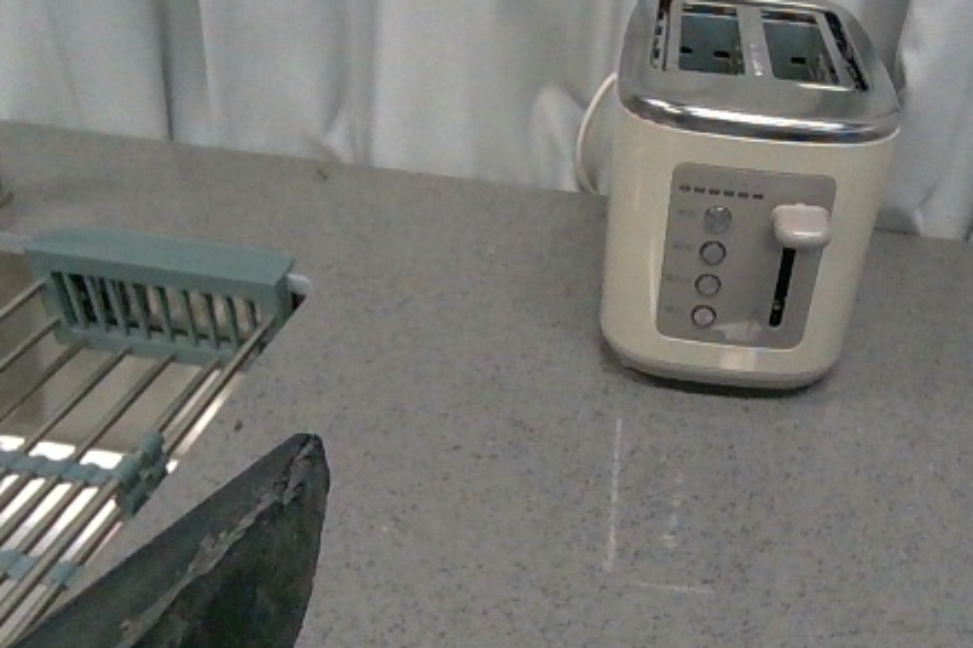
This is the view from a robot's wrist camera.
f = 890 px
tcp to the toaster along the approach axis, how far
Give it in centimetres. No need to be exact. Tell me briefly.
The toaster: 34 centimetres.

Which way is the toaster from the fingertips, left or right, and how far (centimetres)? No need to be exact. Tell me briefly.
7 centimetres right, more or less.

